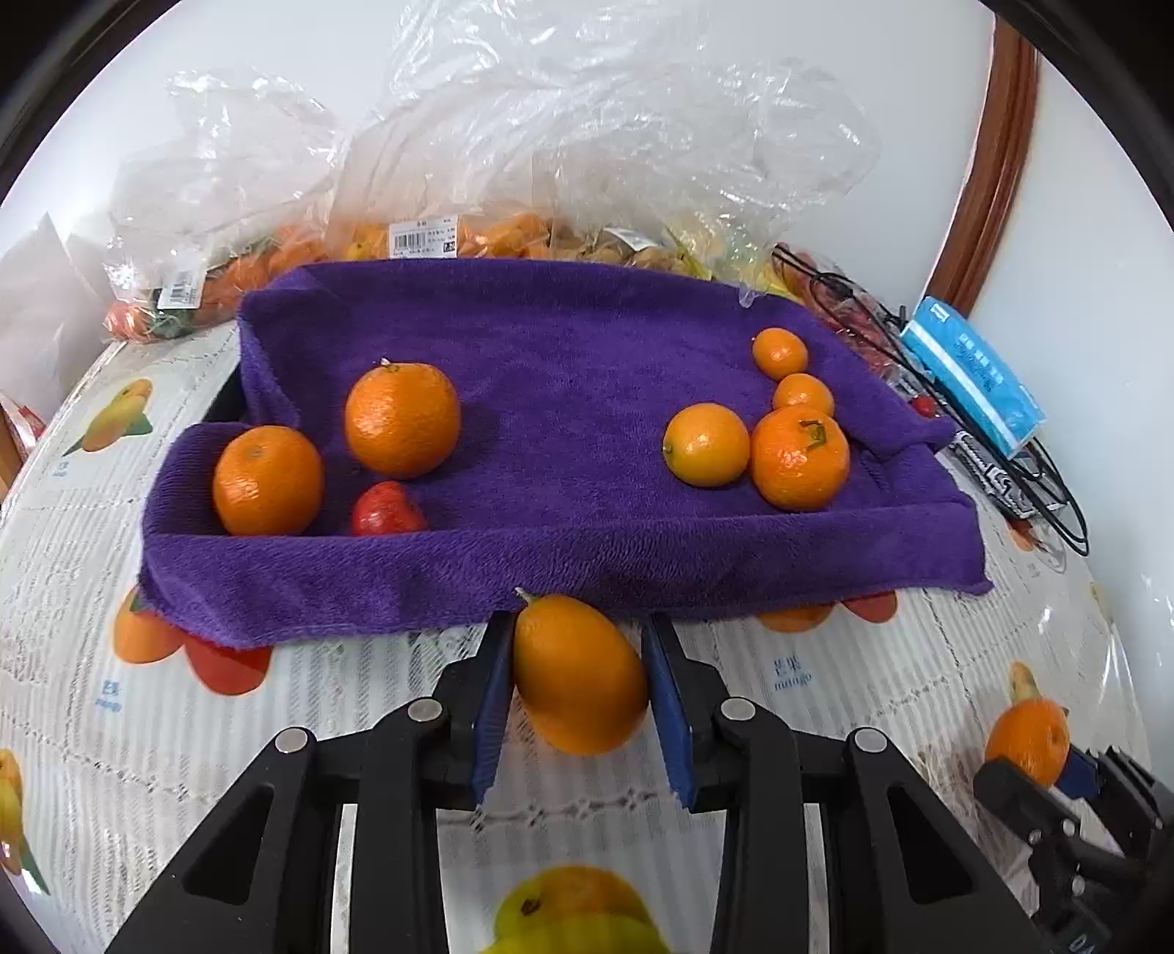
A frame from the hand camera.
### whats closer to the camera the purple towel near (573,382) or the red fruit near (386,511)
red fruit

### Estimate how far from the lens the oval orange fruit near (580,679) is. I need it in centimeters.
9.8

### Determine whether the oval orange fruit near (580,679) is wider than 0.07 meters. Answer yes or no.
no

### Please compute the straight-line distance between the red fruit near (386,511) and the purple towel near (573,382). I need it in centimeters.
12.2

